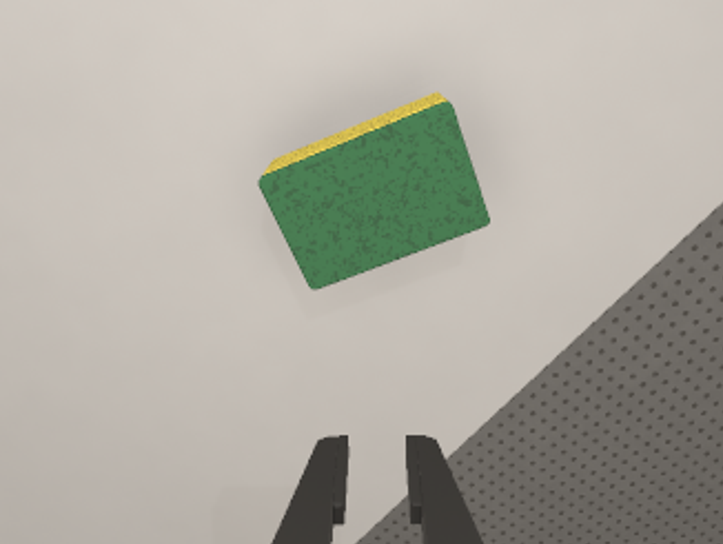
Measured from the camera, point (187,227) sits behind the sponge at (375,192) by 5.0 cm.
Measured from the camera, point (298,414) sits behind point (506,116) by 7.2 cm.
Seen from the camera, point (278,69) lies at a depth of 26.6 cm.
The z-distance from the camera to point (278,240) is 30.0 cm.
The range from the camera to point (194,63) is 26.5 cm.
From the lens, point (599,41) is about 25.8 cm away.
